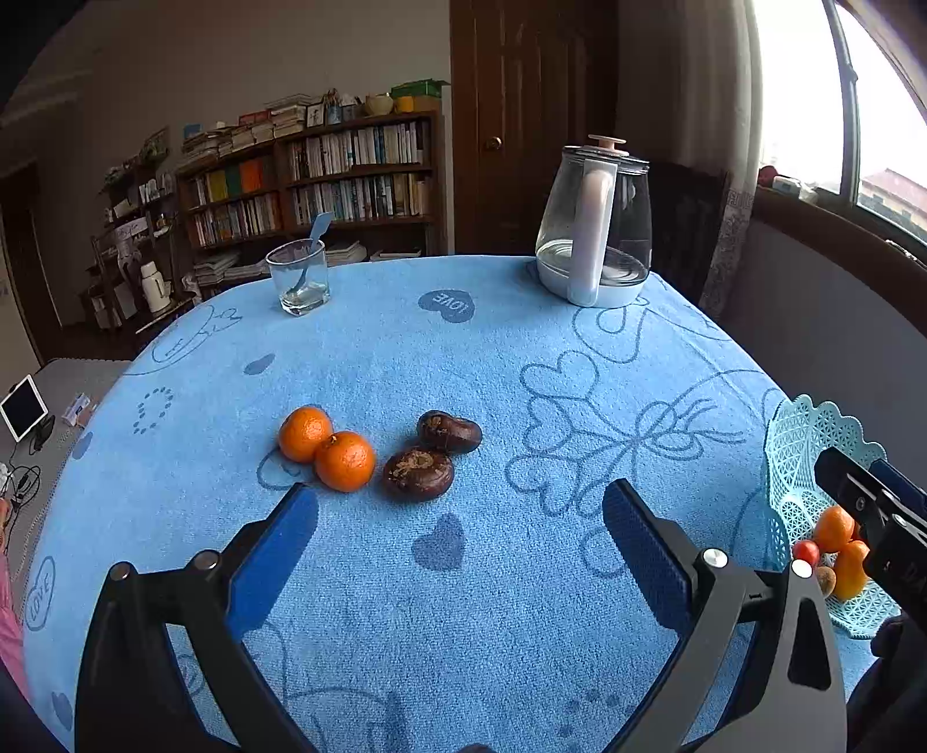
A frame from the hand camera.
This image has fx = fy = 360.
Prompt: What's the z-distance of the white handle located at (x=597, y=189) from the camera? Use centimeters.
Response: I'd say 28.3 centimeters.

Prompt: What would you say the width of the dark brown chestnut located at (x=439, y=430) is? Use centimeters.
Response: About 2.3 centimeters across.

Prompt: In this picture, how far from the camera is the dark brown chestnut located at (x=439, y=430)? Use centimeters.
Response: It's roughly 21.9 centimeters from the lens.

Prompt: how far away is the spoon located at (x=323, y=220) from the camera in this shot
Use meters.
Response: That's 0.326 meters.

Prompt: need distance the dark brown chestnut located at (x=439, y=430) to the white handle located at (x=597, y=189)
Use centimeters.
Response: Roughly 26.2 centimeters in a straight line.

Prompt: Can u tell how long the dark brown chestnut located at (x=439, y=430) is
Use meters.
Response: around 0.043 meters

